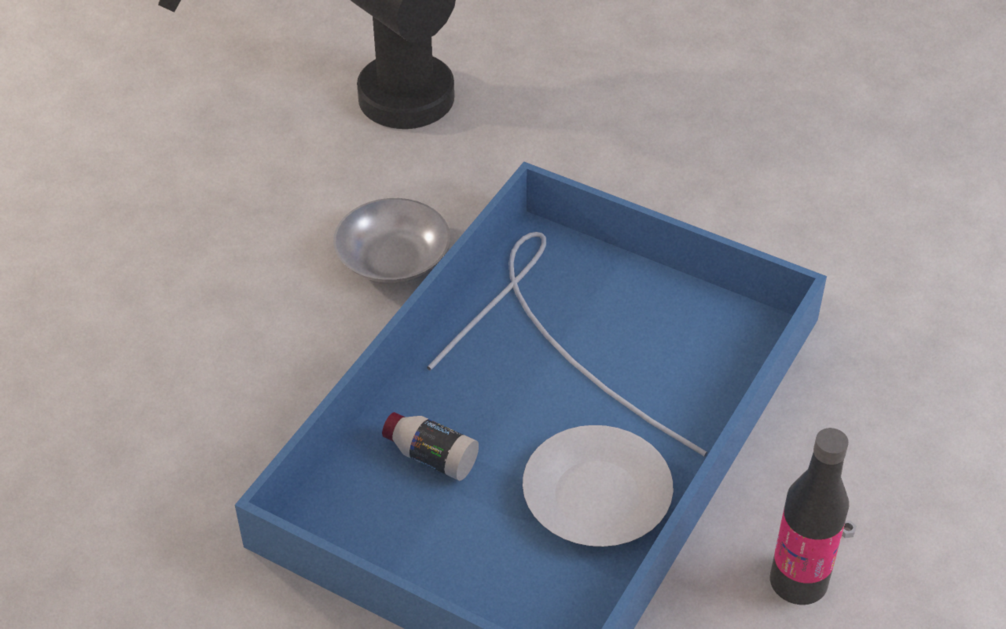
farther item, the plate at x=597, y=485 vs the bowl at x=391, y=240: The bowl.
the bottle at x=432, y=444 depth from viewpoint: 1.71 m.
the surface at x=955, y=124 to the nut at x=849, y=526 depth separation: 0.45 m.
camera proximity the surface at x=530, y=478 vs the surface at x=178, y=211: The surface at x=530, y=478.
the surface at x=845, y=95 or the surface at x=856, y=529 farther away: The surface at x=845, y=95.
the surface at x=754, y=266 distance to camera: 1.88 m.
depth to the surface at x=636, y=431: 1.78 m.
